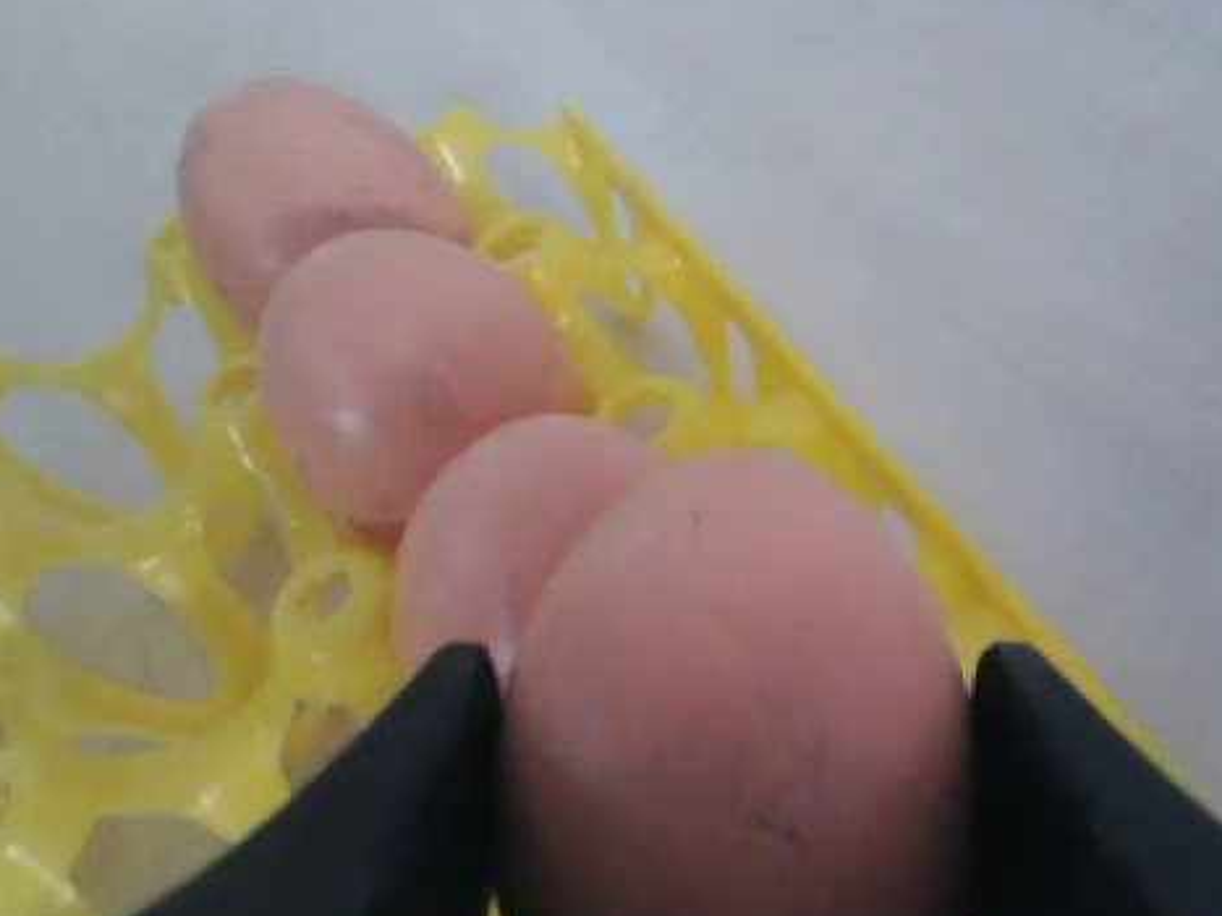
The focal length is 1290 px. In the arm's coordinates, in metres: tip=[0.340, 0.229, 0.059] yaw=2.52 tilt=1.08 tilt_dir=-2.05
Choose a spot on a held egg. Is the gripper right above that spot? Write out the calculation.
Held egg: at (739, 789)
Spot straight below the gripper: (741, 736)
Error right in the image ≈ 0.005 m
Error up in the image ≈ -0.015 m
Image right, in the arm's axes = (cos(yaw), sin(yaw)) = (cos(2.52), sin(2.52)) = (-0.813, 0.582)
Image up, in the arm's axes = (-sin(yaw), cos(yaw)) = (-0.582, -0.813)
Move = error right × image right + error up × image up = 0.005 × (-0.813, 0.582) + (-0.015) × (-0.582, -0.813) = (0.005, 0.015) m
New position = tip + move = (0.340, 0.229) + (0.005, 0.015) = (0.345, 0.244) m
Distance to move = √(0.005² + 0.015²) = 0.016 m
Lined up (within 0.02 m)? 0.016 < 0.02, so yes
